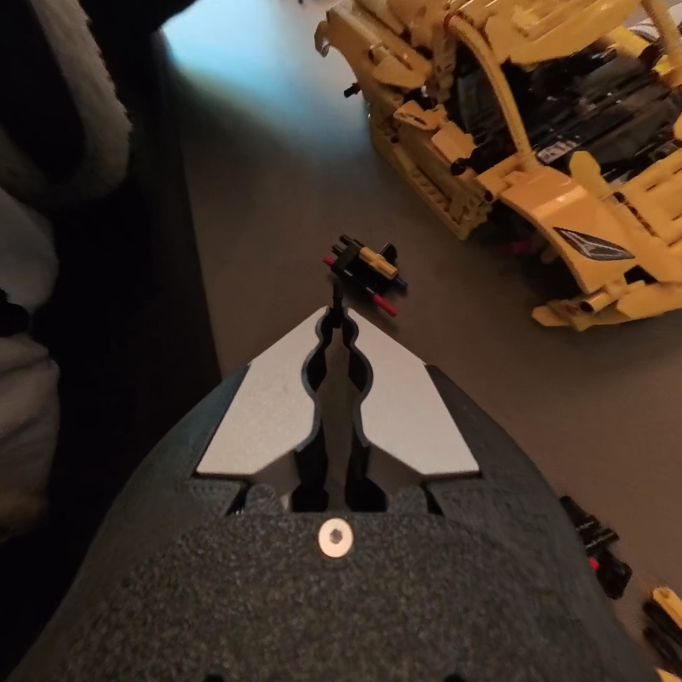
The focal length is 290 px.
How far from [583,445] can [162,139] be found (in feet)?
1.091

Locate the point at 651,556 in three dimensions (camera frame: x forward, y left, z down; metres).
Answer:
(0.121, -0.131, 0.091)

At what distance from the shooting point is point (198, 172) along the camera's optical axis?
8.72 inches

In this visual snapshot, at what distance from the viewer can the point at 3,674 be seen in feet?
0.411

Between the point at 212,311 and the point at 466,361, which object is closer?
the point at 466,361

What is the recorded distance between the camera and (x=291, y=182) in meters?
0.205

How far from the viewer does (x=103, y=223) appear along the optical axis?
0.637 ft

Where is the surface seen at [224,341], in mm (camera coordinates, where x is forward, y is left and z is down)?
(180, 73, 1)

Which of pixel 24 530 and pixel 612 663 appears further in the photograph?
pixel 24 530

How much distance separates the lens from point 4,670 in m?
0.126

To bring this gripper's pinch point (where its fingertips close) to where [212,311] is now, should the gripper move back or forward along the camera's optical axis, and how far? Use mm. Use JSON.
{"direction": "forward", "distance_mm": 34}

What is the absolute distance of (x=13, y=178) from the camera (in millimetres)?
157

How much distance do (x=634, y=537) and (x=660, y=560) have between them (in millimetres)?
11

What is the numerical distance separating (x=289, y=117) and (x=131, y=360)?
0.208m

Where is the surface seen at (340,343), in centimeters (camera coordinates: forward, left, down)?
(16.8, 0.0, 0.1)

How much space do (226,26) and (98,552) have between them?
0.394 m

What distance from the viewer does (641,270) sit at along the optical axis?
0.397 feet

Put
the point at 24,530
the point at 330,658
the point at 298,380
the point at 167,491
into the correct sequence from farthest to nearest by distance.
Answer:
1. the point at 24,530
2. the point at 298,380
3. the point at 167,491
4. the point at 330,658

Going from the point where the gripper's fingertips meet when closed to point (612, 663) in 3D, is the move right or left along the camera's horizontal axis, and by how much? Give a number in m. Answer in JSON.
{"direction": "right", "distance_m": 0.039}

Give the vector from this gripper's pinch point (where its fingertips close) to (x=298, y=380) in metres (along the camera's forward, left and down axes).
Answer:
(-0.063, 0.012, 0.027)

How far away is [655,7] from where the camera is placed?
120 millimetres

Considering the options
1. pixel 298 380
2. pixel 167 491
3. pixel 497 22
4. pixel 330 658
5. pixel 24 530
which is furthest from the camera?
pixel 24 530

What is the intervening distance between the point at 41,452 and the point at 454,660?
0.206m

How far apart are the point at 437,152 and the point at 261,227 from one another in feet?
0.387

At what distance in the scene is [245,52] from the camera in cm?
24.9

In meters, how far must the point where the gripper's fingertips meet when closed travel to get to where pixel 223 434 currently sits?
0.094

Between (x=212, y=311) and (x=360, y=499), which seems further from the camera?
(x=212, y=311)
